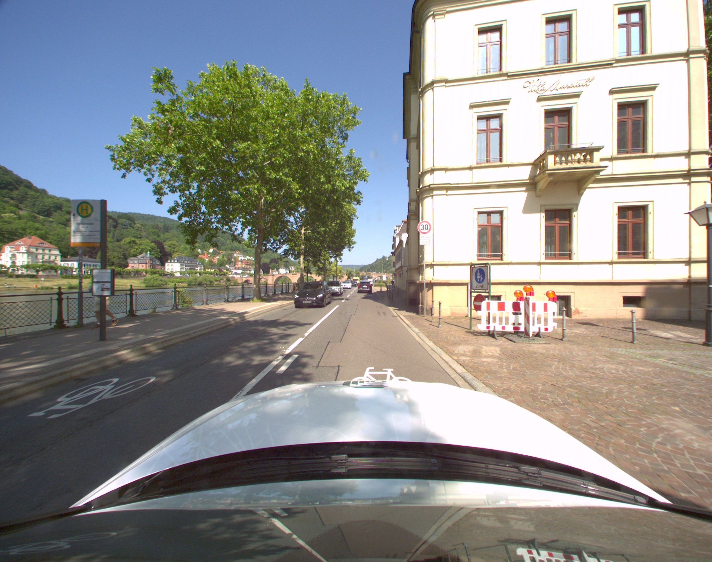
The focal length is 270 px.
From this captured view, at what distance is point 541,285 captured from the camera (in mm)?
11104

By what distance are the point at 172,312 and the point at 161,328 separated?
502 cm

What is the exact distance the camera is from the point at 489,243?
11.6 metres

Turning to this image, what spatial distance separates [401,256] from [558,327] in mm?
35451

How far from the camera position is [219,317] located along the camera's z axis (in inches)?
427

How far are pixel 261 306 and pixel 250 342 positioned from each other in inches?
316

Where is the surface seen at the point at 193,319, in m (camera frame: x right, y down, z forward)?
(-6.44, 1.52, 10.23)

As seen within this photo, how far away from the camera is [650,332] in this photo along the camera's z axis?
27.1 ft

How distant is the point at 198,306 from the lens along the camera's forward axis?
1559 centimetres

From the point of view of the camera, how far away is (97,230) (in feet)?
21.7

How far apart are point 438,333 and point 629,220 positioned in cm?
984

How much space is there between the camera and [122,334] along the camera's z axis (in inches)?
292

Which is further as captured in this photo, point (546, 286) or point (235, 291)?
point (235, 291)

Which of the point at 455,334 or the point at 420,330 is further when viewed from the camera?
the point at 420,330

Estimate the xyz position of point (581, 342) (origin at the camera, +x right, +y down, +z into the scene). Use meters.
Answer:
(5.68, 1.62, 6.87)

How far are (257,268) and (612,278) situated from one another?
62.7ft

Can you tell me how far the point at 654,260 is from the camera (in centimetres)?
1050

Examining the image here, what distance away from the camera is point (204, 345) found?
6733 mm

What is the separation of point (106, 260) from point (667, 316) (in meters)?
18.7

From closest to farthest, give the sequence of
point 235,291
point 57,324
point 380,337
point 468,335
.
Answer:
point 380,337 < point 468,335 < point 57,324 < point 235,291

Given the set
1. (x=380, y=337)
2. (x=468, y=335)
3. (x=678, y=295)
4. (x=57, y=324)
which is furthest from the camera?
(x=678, y=295)

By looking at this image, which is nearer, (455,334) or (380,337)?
(380,337)

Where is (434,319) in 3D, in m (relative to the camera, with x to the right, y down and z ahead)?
(3.03, 1.64, 10.98)
